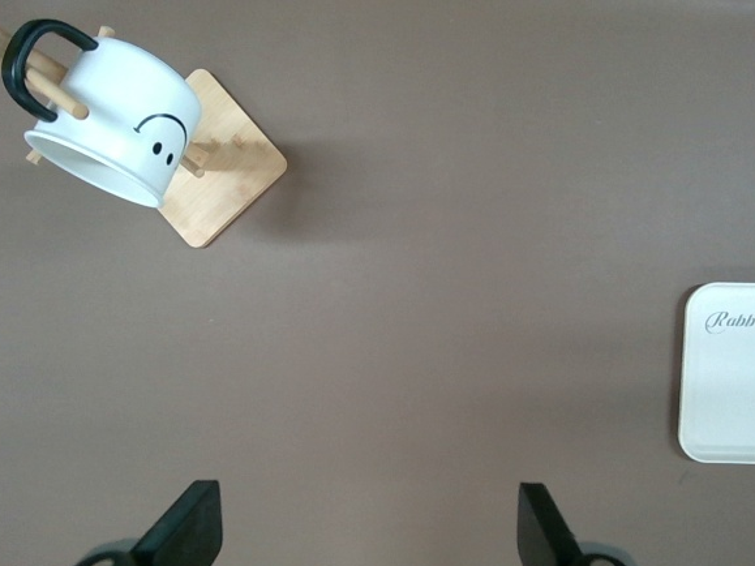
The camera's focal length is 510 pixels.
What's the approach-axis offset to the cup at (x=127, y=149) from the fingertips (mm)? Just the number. 194
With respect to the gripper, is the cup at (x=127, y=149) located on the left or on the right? left
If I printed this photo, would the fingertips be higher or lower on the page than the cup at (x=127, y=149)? Lower.
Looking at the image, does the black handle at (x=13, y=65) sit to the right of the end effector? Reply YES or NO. NO.
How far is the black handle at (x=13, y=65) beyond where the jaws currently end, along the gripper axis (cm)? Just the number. 16.0
